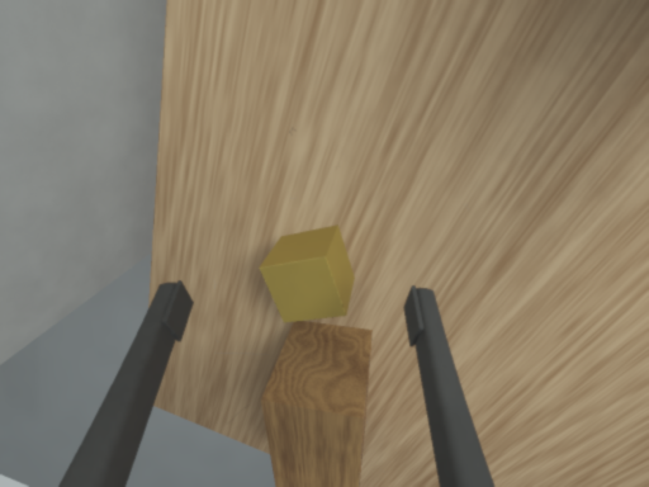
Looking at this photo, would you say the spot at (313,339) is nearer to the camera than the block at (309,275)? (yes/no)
No.
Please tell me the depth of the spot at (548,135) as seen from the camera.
133 mm.
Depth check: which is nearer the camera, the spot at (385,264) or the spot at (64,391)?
The spot at (385,264).
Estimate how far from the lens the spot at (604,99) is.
124 mm.
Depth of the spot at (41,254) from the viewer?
290 mm.
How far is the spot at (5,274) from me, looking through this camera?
264 mm.
